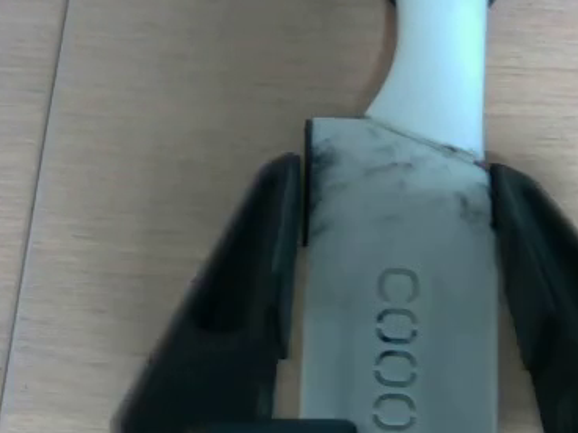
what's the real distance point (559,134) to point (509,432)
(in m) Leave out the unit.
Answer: 0.087
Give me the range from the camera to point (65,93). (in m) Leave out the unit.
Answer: 0.163
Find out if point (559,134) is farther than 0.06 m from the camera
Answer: Yes.
